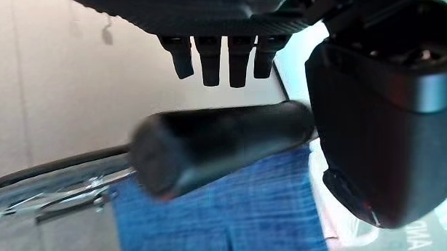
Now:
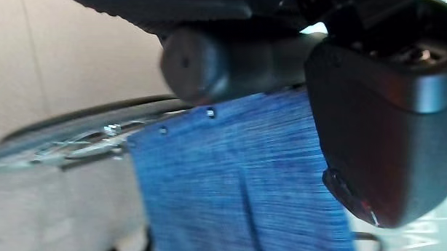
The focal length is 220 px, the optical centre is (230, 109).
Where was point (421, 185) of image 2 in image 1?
on the gripper
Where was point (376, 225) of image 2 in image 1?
on the gripper
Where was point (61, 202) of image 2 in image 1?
out of view
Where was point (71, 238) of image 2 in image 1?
out of view
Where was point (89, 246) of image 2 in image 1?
out of view
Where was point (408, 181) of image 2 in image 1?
on the gripper
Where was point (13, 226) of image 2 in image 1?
out of view
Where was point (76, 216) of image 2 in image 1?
out of view
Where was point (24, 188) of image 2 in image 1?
out of view
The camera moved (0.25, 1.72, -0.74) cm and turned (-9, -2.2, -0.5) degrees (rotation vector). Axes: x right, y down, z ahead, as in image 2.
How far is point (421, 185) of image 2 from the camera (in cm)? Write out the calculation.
In image 1: it moves with the camera, so can't triangulate
Depth by eye ≈ 6.3 cm
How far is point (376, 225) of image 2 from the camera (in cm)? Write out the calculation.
In image 1: it moves with the camera, so can't triangulate
Depth by eye ≈ 7.8 cm
